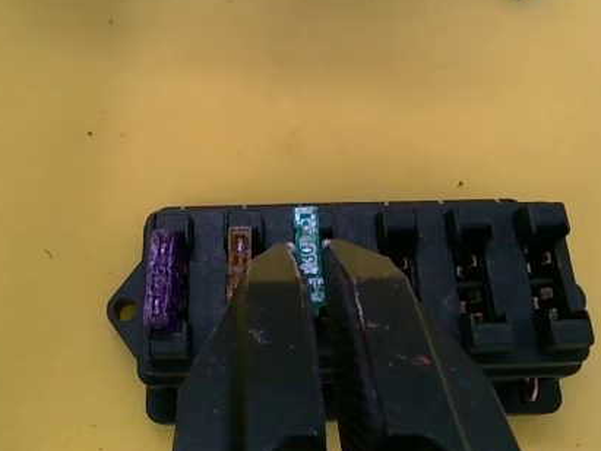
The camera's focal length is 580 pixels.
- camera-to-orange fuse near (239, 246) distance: 12.6 cm.
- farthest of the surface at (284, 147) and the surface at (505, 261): The surface at (284, 147).
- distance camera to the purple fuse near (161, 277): 11.9 cm.
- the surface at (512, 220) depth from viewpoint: 13.3 cm.
